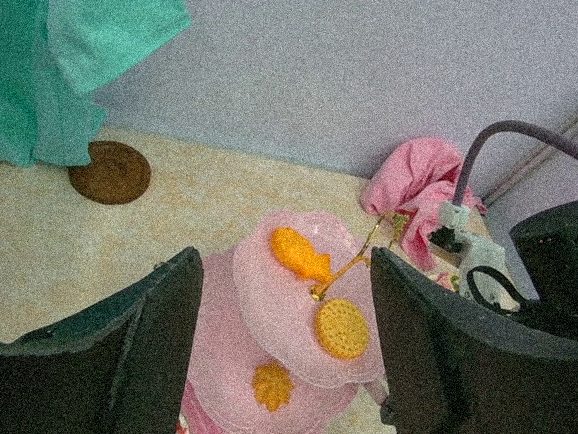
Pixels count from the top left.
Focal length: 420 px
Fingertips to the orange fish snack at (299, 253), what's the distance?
19.5 centimetres

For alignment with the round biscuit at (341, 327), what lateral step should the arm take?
4.4 centimetres to the right

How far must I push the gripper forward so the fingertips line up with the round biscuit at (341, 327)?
5.5 centimetres

